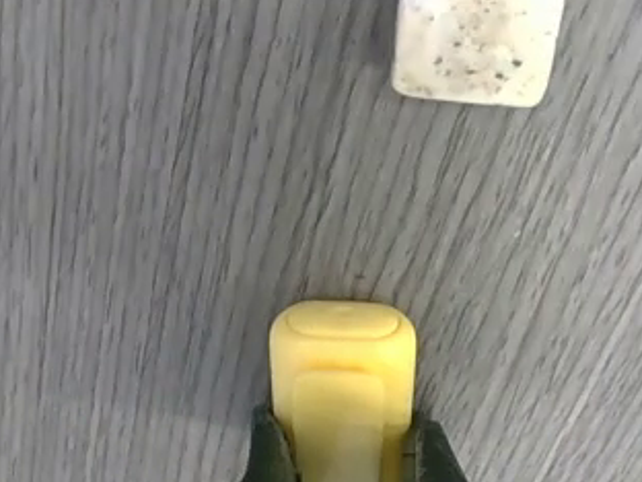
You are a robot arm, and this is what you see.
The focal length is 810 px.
**How far is the yellow highlighter at (342, 357) from where the picture was taken?**
12.4 centimetres

**What's the range from the camera to the surface at (25, 398)?**
15.2 centimetres

**Along the viewing direction, how far away is the surface at (589, 386)?**
14.1 centimetres

